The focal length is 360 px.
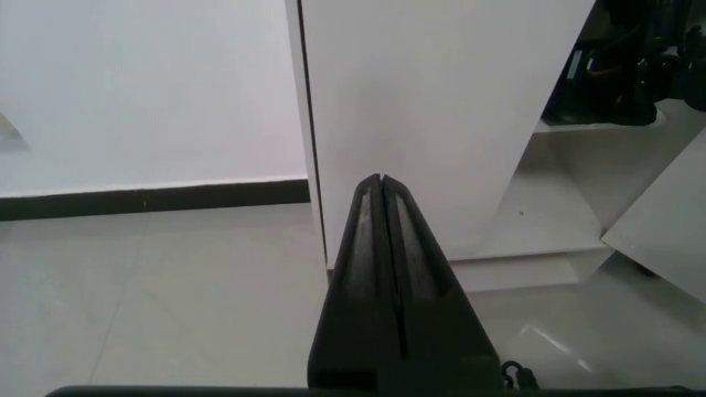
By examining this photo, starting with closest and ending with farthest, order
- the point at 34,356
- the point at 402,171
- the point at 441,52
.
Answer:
the point at 441,52
the point at 402,171
the point at 34,356

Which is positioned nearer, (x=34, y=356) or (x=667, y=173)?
(x=667, y=173)

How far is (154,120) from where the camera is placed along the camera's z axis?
22.26 inches

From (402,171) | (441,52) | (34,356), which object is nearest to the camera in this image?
(441,52)

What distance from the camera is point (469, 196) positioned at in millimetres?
407

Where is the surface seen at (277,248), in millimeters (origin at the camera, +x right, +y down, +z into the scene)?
(-134, 84, 654)

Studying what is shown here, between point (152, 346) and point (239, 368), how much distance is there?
0.475 ft

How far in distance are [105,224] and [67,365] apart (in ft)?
0.84

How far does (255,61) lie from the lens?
0.51 m

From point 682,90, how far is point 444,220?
24.6 centimetres

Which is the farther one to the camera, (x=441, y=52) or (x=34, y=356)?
(x=34, y=356)

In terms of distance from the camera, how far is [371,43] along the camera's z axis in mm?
264

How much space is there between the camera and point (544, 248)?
52.3 centimetres

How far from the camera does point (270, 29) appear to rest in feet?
1.57

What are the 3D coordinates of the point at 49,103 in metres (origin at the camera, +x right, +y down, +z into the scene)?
(-0.451, -0.148, 0.532)

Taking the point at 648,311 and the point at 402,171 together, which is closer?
the point at 402,171

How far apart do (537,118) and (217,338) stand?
0.53 m

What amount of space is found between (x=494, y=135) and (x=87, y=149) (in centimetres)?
62.8

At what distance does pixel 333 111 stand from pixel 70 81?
0.45 meters

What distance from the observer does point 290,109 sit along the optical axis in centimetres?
56.9

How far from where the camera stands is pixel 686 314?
0.59 metres

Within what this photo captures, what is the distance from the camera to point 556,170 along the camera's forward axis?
598 millimetres

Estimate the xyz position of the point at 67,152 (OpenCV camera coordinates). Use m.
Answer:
(-0.473, -0.083, 0.595)
